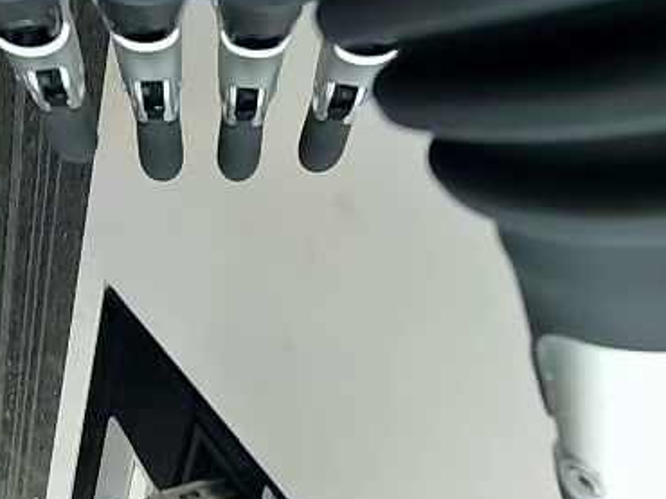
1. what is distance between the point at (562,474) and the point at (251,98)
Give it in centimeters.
11.2 cm
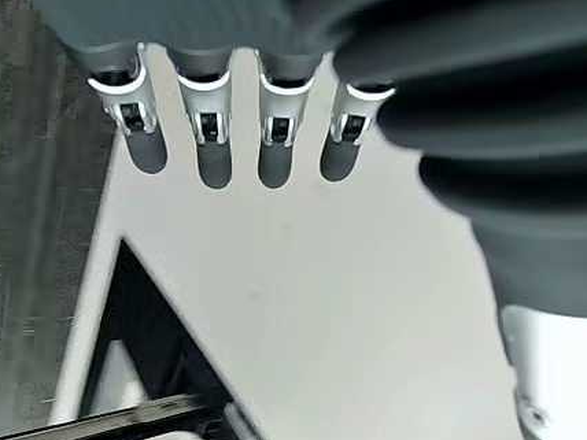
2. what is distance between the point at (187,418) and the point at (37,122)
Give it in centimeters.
57.5 cm
